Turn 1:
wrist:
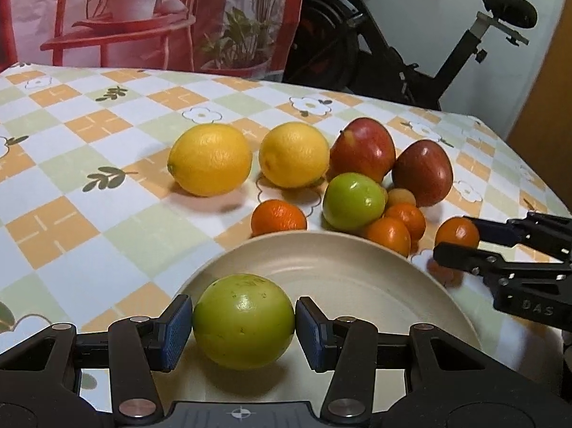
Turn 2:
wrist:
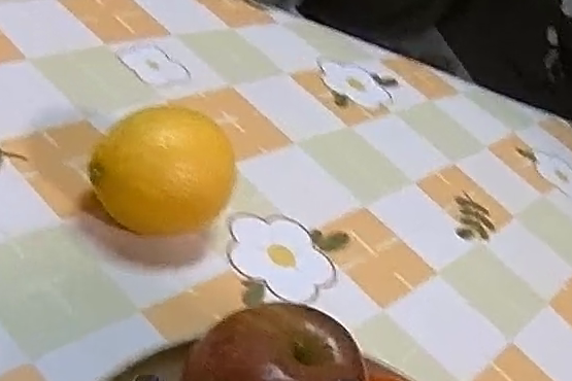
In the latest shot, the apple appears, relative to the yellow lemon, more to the right.
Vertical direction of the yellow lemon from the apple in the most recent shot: up
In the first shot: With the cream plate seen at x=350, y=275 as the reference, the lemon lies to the left in the picture.
